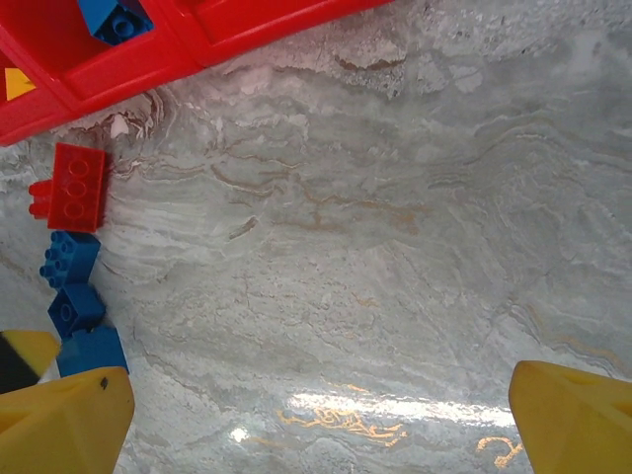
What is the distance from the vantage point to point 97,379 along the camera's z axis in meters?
0.082

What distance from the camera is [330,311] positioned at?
21.3cm

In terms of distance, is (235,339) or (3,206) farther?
(3,206)

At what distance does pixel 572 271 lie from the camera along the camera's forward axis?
160mm

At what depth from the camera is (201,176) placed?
10.18 inches

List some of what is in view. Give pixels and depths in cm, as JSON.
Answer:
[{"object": "red lego", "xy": [77, 186], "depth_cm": 28.7}]

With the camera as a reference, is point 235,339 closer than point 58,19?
Yes

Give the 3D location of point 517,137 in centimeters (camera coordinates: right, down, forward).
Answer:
(8.9, -4.4, 16.9)

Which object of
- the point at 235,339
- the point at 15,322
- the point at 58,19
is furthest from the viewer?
the point at 15,322

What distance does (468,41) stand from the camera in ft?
0.588

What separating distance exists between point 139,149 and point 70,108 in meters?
0.053

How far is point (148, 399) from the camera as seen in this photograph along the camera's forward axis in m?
0.282

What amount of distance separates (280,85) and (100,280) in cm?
21.5

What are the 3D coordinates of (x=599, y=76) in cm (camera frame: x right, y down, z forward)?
(11.5, -6.6, 15.5)

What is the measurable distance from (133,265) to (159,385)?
0.091m

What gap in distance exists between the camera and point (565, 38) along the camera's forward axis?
161 mm

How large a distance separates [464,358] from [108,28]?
1.013 ft

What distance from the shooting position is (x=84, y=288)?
30.4 cm
